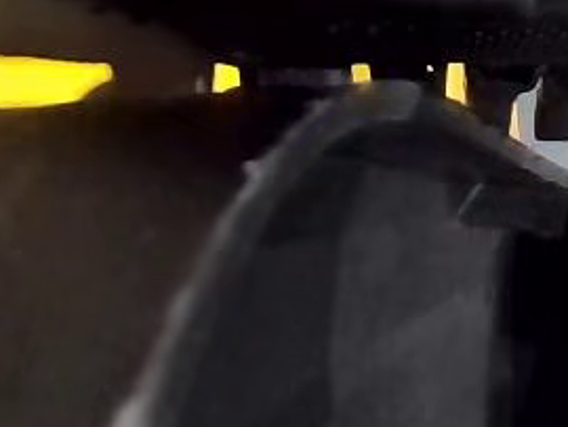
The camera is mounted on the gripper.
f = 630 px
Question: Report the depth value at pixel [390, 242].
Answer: Maybe 9.7 cm.

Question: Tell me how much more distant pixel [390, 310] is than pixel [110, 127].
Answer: by 3.2 cm

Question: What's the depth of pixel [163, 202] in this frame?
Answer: Depth: 6.2 cm.

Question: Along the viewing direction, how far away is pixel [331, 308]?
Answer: Its depth is about 9.8 cm.

